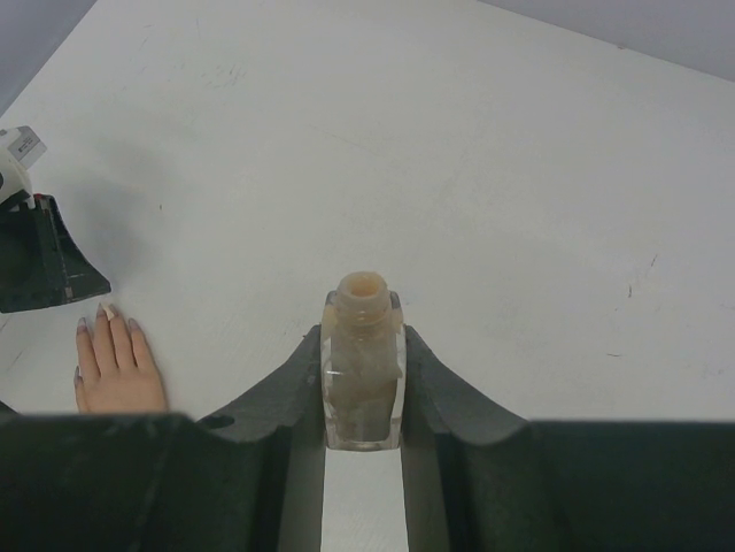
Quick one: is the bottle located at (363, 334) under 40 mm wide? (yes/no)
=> Yes.
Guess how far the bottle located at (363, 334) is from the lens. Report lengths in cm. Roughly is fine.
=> Approx. 11 cm.
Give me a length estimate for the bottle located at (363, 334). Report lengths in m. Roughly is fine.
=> Approx. 0.05 m.
